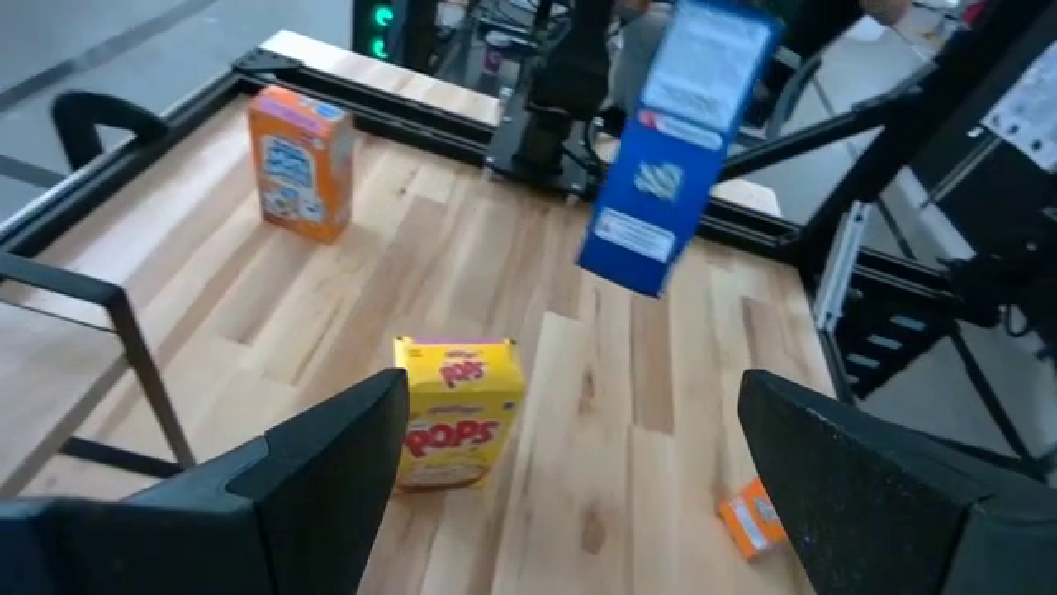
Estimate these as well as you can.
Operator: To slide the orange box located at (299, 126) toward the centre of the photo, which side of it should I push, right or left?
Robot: left
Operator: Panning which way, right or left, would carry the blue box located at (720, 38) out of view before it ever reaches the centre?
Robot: left
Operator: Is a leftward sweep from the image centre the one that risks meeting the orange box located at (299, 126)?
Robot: yes
